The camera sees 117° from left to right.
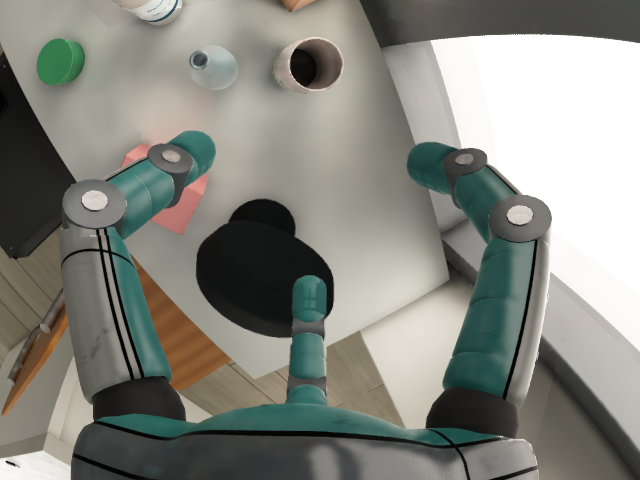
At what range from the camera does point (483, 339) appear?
53 mm

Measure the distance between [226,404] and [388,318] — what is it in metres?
1.46

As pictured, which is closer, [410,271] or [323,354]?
[323,354]

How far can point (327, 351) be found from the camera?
1.49m

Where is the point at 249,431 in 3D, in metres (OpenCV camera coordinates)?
(-0.007, 0.019, 0.027)

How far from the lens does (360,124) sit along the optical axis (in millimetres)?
339

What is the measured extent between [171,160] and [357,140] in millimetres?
287

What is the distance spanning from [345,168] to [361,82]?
0.335ft

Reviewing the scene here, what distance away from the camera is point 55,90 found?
22.9 centimetres

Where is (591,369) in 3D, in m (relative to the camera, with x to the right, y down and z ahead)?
(0.301, 0.143, 0.235)

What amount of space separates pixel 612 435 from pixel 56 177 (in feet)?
3.74

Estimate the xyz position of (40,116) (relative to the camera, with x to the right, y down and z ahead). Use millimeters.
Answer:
(-316, -139, 235)

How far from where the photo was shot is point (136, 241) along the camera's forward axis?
339 mm

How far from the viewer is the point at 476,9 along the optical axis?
167 mm

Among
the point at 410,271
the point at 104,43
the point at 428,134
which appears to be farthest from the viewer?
the point at 410,271

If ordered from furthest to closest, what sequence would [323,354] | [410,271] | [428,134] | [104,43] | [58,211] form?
[58,211], [410,271], [428,134], [104,43], [323,354]

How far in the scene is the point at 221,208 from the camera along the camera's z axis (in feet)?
1.14

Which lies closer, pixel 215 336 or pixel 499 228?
pixel 499 228

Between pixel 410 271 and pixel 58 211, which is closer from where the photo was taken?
pixel 410 271

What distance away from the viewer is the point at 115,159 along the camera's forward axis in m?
0.29

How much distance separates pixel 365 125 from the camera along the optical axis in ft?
1.12

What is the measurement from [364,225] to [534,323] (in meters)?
0.35

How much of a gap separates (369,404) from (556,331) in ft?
6.07
